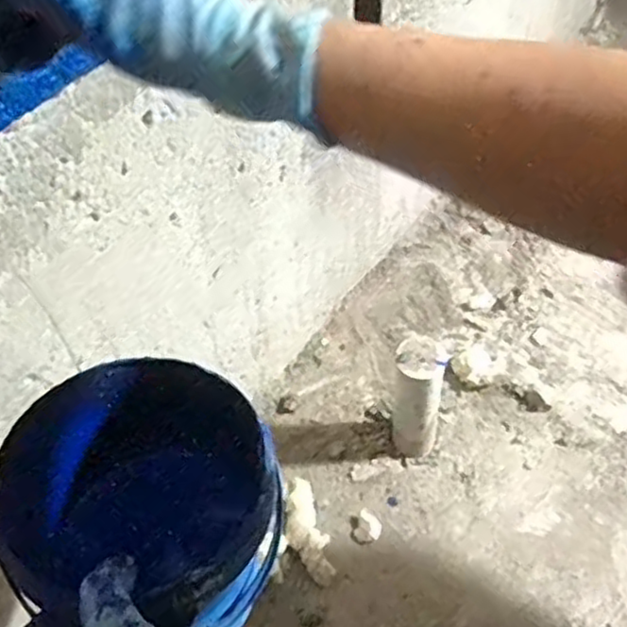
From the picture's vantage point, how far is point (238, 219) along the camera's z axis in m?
0.642

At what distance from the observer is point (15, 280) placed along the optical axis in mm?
457

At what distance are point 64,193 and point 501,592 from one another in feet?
1.912

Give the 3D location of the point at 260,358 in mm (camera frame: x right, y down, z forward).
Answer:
(-63, 53, 826)

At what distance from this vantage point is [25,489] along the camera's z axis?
1.290 feet

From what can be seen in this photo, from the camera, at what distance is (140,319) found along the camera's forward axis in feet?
1.950

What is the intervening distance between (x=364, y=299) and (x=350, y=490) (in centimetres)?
28.1

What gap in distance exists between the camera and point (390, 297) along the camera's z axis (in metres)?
0.971

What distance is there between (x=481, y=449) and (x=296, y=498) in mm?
228

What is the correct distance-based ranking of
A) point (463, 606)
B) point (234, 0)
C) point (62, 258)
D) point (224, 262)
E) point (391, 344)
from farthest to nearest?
point (391, 344) → point (463, 606) → point (224, 262) → point (62, 258) → point (234, 0)

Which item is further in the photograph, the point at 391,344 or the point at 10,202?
the point at 391,344

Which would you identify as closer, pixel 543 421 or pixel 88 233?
pixel 88 233

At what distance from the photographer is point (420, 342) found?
0.728 m

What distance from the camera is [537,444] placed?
0.836m

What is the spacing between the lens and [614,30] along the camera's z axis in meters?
1.362

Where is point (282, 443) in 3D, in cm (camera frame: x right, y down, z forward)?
(-3.7, 15.5, 83.6)

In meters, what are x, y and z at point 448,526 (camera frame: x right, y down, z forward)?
(0.149, 0.235, 0.773)

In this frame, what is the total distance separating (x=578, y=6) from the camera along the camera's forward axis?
1.234 meters

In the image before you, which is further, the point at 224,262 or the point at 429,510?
the point at 429,510

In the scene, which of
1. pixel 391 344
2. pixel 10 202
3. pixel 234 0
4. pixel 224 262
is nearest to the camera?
pixel 234 0

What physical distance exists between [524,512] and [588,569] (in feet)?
0.279

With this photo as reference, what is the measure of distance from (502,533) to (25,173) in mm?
608

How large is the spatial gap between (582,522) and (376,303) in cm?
37.4
